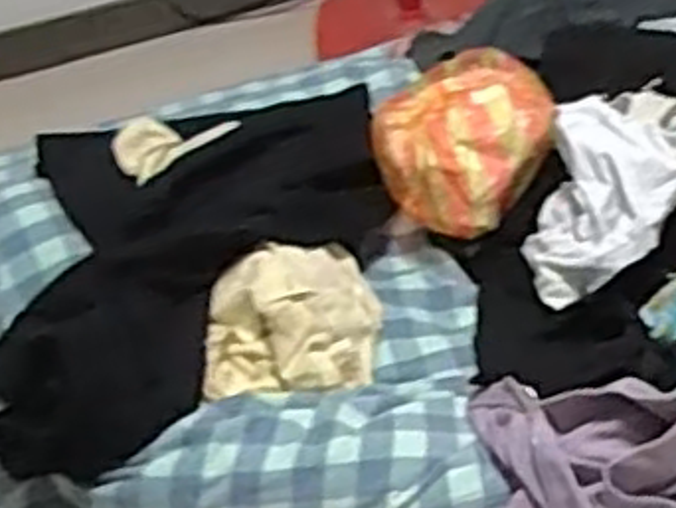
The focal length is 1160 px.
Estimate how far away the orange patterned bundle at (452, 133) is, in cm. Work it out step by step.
Edge pixels: (466, 50), (466, 240)
Physical span ≈ 19.8 cm
Span in pixels = 240 - 50 = 190 px
Depth = focal length · physical span / span in pixels = 1160 · 19.8 / 190 = 120.9 cm
